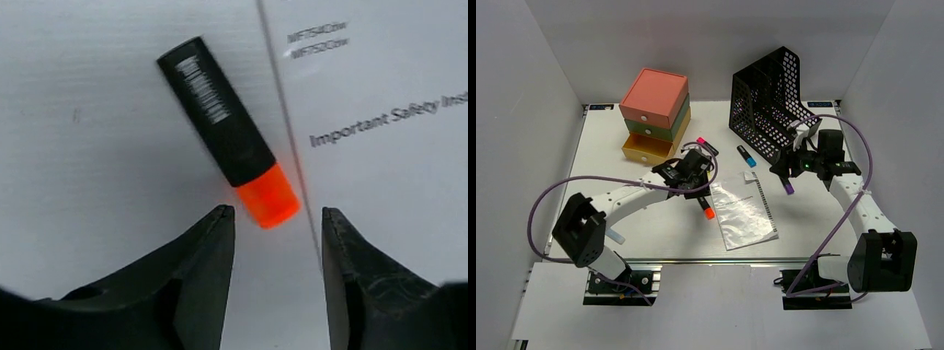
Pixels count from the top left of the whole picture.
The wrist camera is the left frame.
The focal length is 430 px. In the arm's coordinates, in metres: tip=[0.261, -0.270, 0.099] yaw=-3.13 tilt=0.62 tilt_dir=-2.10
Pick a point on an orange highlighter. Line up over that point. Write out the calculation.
Orange highlighter: pixel (230, 131)
Spot straight below the gripper: (232, 154)
Error right in the image ~ 0.000 m
Error up in the image ~ 0.011 m
Image right, in the arm's axes = (cos(yaw), sin(yaw)) = (cos(-3.13), sin(-3.13)) = (-1.000, -0.012)
Image up, in the arm's axes = (-sin(yaw), cos(yaw)) = (0.012, -1.000)
Move = error right * image right + error up * image up = 0.000 * (-1.000, -0.012) + 0.011 * (0.012, -1.000) = (0.000, -0.011) m
New position = tip + move = (0.261, -0.270) + (0.000, -0.011) = (0.261, -0.281) m
Length of the move = sqrt(0.000**2 + (-0.011)**2) = 0.011 m
Lined up already (within 0.02 m)? 0.011 < 0.02, so yes
